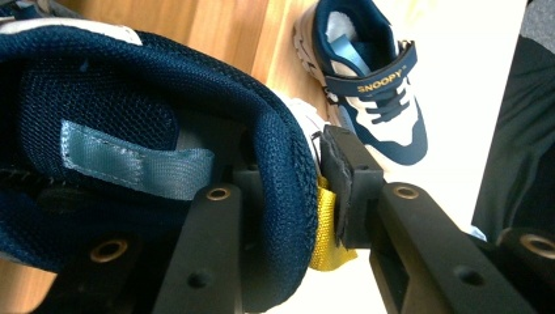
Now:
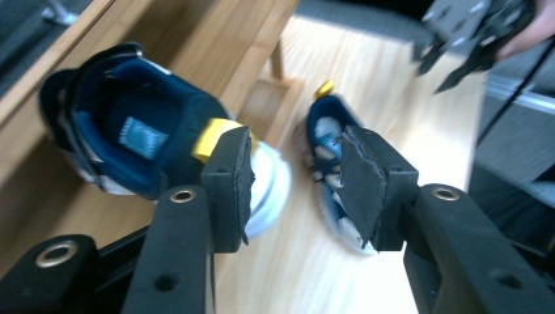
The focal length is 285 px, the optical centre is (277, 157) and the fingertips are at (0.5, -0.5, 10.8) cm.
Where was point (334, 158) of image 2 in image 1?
[356, 78]
